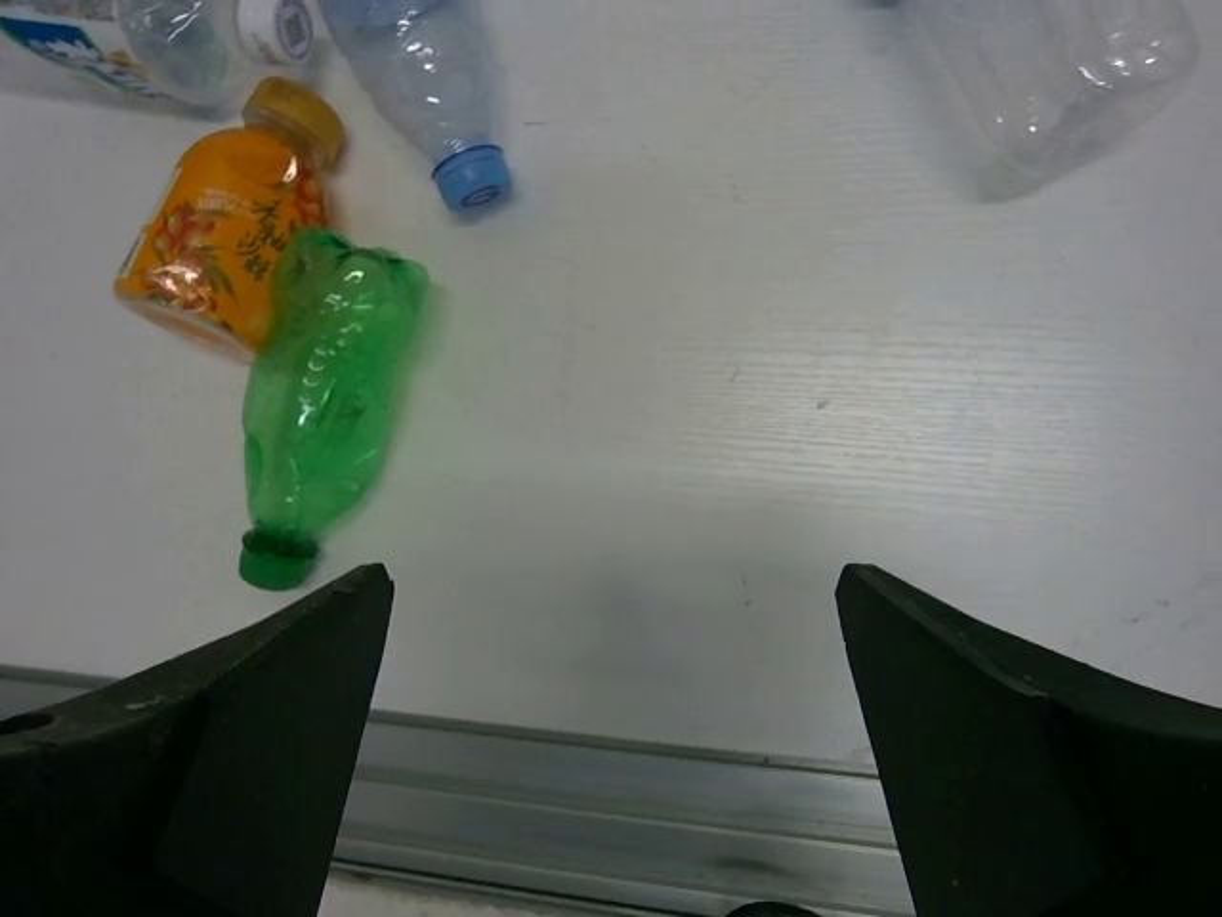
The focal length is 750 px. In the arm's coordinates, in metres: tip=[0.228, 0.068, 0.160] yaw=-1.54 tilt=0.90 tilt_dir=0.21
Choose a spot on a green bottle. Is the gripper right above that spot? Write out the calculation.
Green bottle: at (327, 402)
Going straight down, the gripper lands at: (704, 535)
Offset right in the image ≈ -0.148 m
Offset up in the image ≈ 0.056 m
Image right, in the arm's axes = (cos(yaw), sin(yaw)) = (cos(-1.54), sin(-1.54)) = (0.031, -1.000)
Image up, in the arm's axes = (-sin(yaw), cos(yaw)) = (1.000, 0.031)
Move = offset right · image right + offset up · image up = -0.148 · (0.031, -1.000) + 0.056 · (1.000, 0.031) = (0.051, 0.150) m
New position = tip + move = (0.228, 0.068) + (0.051, 0.150) = (0.279, 0.218) m
Length of the move = √(0.051² + 0.150²) = 0.158 m
Lined up (within 0.02 m)? 0.158 ≥ 0.02, so no
